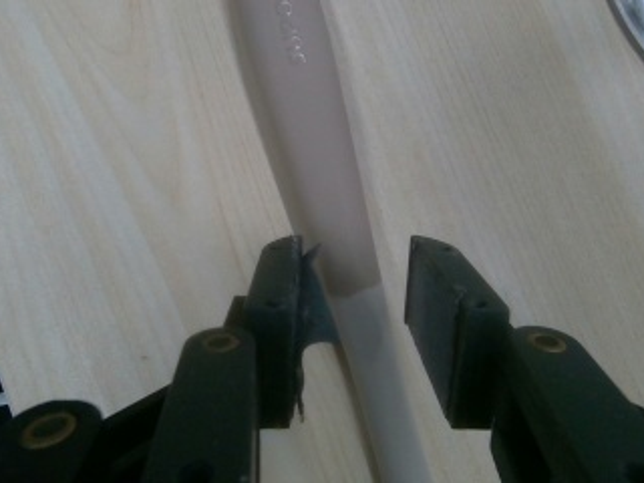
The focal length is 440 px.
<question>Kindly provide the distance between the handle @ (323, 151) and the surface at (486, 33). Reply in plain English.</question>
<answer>They're about 6.4 cm apart.</answer>
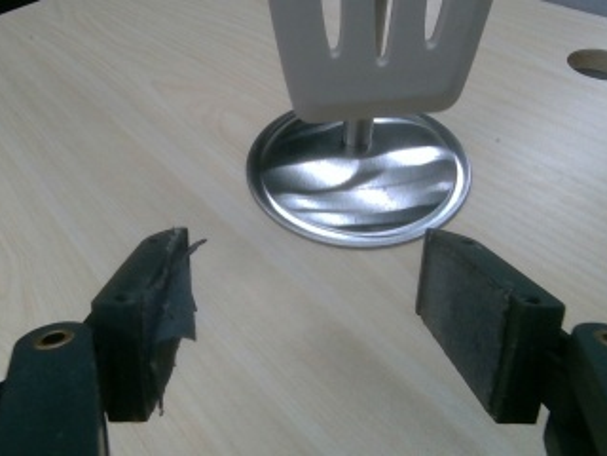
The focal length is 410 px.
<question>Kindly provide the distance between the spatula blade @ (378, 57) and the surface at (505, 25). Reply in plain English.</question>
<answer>They're about 30.0 cm apart.</answer>
